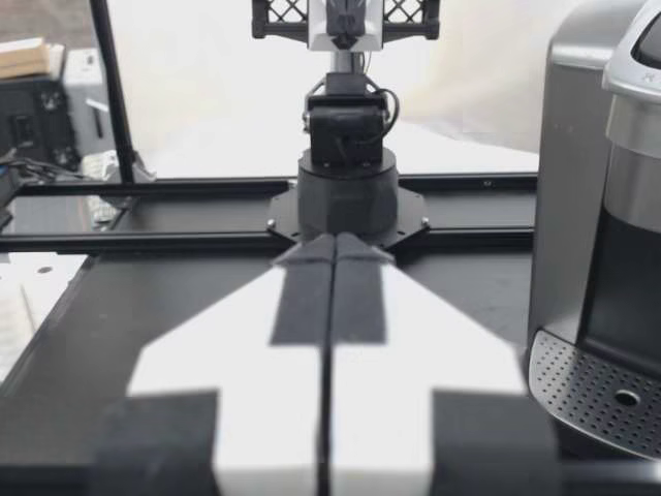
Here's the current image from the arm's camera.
- Is the point at (610, 269) more than 1100 mm from where the picture was taken?
= No.
- Is the point at (199, 126) less than 2000 mm out from the lens?
= Yes.
- What's the distance to the point at (432, 249) from the camera position, in millimeters? Roughly is fine. Number only.
= 787
- Find the depth of the point at (434, 22). In millimeters, please. Roughly is fine. Number only.
= 635
